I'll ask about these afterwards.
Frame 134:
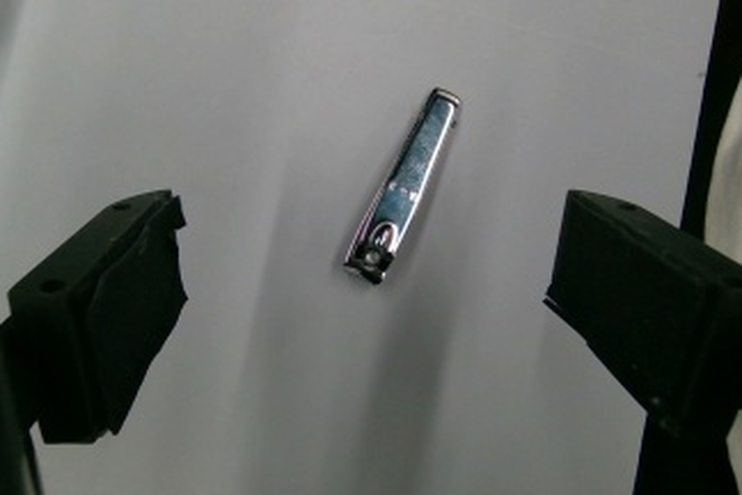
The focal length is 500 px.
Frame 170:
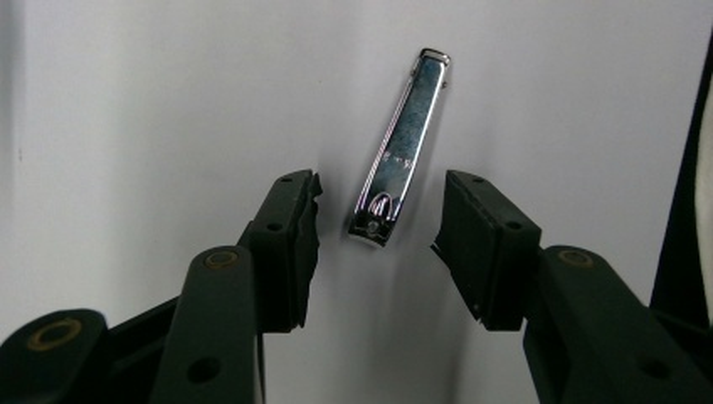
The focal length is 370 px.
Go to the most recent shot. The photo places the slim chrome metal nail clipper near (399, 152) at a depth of 10.1 centimetres.
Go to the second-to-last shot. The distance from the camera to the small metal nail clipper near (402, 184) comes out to 13.4 centimetres.
